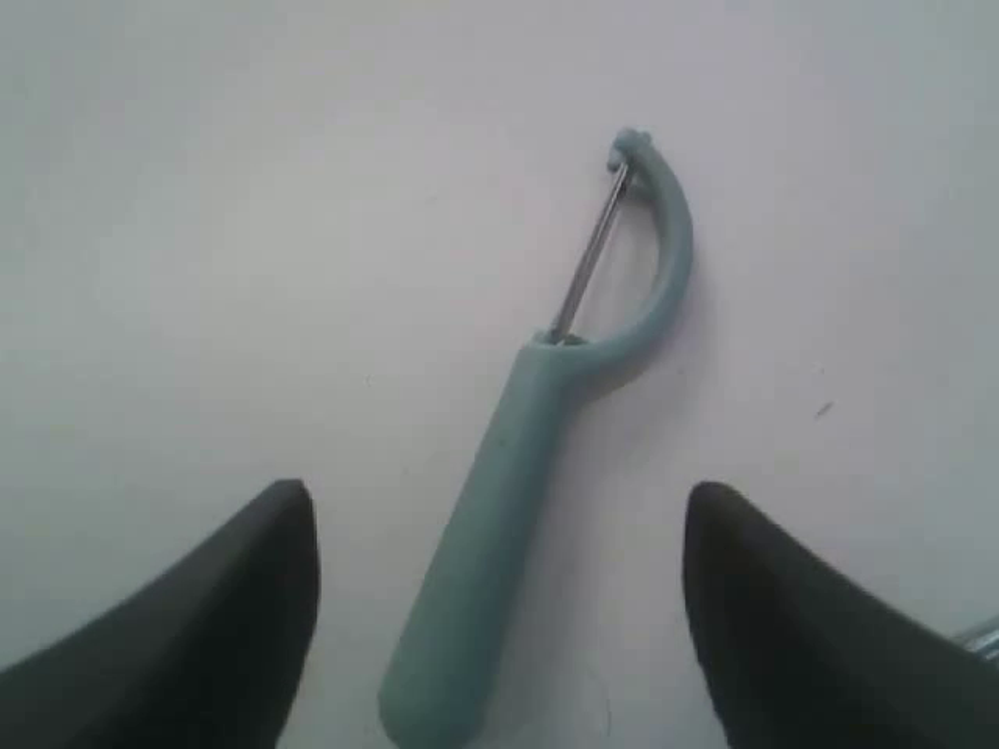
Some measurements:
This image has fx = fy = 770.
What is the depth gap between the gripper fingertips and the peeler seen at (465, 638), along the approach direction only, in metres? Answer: Approx. 0.044 metres.
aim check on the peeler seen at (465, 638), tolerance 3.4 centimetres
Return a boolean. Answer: False
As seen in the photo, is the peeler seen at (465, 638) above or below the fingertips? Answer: Below.
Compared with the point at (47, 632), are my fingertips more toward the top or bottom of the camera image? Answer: Top.
